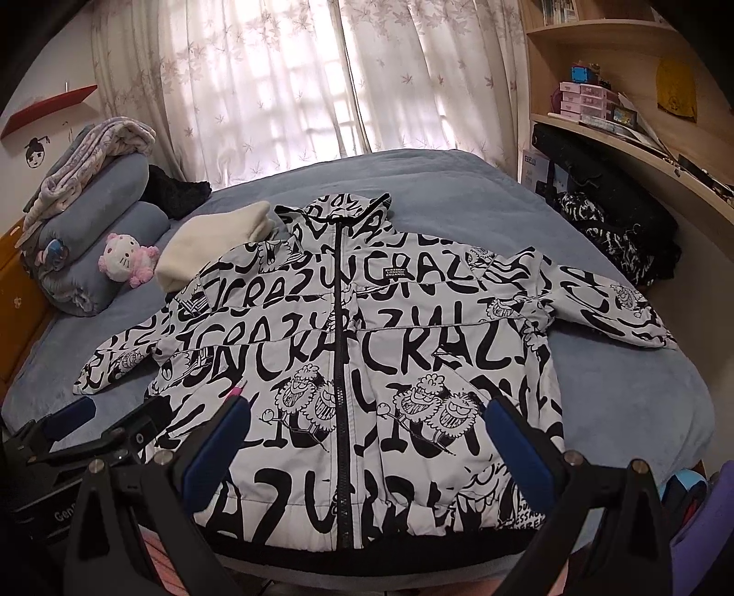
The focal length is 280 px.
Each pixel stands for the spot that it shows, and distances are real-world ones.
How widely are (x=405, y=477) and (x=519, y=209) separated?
2.517 feet

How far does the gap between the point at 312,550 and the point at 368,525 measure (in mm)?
60

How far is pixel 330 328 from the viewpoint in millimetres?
452

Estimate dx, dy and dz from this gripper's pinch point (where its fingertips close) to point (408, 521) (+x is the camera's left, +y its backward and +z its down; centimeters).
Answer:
(-3.6, -6.4, 14.1)

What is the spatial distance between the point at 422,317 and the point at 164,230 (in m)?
1.22

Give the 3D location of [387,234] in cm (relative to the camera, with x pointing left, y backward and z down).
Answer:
(-5.2, -63.0, -19.0)

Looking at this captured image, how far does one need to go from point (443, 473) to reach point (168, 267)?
693mm

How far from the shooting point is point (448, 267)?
52.8cm

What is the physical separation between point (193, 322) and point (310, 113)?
126.3 centimetres

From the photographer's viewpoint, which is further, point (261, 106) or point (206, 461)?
point (261, 106)

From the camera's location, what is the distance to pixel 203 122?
1.08 metres

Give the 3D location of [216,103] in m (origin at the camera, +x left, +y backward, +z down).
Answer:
(0.803, -1.029, -1.149)

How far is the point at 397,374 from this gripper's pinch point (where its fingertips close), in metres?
0.25

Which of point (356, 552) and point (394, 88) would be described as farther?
point (394, 88)

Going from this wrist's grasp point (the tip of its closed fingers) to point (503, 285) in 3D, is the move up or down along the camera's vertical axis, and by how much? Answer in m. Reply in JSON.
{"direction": "up", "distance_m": 0.090}

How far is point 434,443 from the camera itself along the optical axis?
0.26 meters

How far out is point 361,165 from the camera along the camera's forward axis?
3.714ft

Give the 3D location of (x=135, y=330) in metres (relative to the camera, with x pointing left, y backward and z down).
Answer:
(0.578, -0.530, 0.036)

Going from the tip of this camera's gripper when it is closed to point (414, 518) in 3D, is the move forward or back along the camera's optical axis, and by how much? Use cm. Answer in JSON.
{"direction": "forward", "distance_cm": 6.5}

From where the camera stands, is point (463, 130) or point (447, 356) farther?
point (463, 130)

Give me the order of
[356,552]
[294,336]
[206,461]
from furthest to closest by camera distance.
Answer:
[294,336] → [356,552] → [206,461]

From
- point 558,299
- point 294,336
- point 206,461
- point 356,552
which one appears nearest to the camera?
point 206,461

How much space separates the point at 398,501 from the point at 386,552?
5.3cm

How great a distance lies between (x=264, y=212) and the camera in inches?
26.58

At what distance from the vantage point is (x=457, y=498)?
0.674 feet

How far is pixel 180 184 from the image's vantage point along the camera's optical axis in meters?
1.16

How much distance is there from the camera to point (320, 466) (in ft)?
0.85
